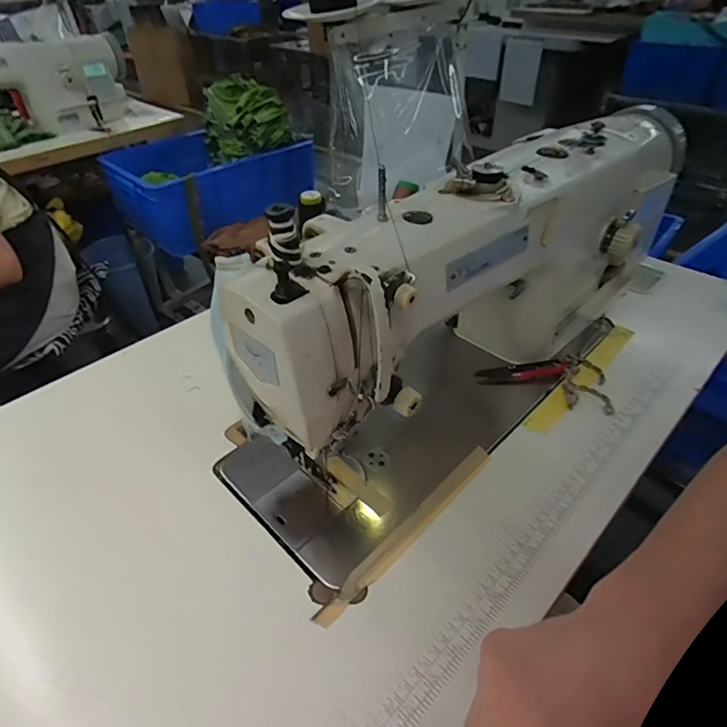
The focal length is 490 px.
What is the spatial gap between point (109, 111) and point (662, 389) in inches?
73.08

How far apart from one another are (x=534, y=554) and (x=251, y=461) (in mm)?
281

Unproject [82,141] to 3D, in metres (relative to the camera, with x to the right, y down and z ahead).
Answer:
(-0.864, -0.682, 1.490)

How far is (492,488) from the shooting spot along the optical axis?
43.1cm

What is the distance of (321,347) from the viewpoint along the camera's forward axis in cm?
29.5

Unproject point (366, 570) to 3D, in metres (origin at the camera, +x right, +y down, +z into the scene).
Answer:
(0.002, 0.165, 0.386)

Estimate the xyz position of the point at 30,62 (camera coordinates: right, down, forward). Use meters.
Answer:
(-0.984, -0.890, 1.436)

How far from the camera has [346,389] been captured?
32.5 centimetres

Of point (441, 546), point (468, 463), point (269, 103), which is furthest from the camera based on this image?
point (269, 103)

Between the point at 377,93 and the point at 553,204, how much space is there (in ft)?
1.414

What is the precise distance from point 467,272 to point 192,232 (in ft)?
3.990

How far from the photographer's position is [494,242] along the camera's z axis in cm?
38.2

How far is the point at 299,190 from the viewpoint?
1714mm

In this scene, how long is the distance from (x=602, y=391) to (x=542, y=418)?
8.7 centimetres

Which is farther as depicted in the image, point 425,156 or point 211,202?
point 211,202

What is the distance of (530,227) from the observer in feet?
1.345

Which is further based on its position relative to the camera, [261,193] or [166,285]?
[166,285]

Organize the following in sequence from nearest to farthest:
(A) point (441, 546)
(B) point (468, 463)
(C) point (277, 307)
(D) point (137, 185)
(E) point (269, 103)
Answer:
(C) point (277, 307), (A) point (441, 546), (B) point (468, 463), (D) point (137, 185), (E) point (269, 103)

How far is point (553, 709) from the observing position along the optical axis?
8.18 inches

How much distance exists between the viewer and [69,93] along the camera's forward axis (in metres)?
1.527

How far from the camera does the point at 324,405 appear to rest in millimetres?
321

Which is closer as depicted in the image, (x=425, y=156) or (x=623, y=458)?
(x=623, y=458)

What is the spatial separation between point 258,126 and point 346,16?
1.025 meters
